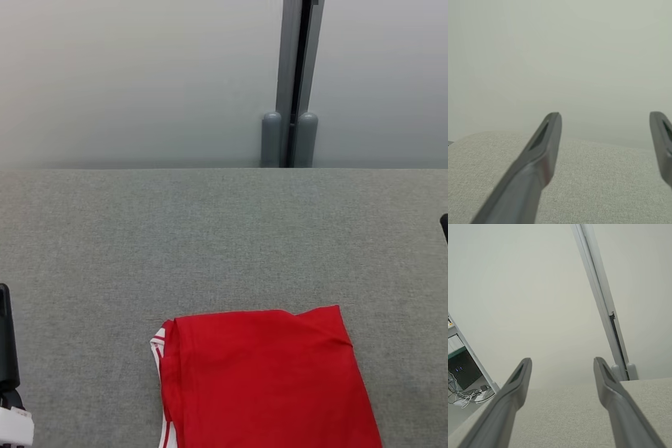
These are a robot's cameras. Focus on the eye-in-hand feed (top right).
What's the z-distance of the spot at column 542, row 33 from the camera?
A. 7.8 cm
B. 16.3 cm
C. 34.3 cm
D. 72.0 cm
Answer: D.
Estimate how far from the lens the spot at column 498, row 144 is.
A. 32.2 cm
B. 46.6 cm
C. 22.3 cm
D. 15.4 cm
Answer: B.
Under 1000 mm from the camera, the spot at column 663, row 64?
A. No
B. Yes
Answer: B.
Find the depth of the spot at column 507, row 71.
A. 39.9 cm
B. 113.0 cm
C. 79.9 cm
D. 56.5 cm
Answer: C.
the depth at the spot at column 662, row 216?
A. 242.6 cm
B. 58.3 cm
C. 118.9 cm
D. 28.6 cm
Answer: D.
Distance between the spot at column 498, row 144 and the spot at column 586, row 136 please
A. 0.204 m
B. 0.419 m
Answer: B.
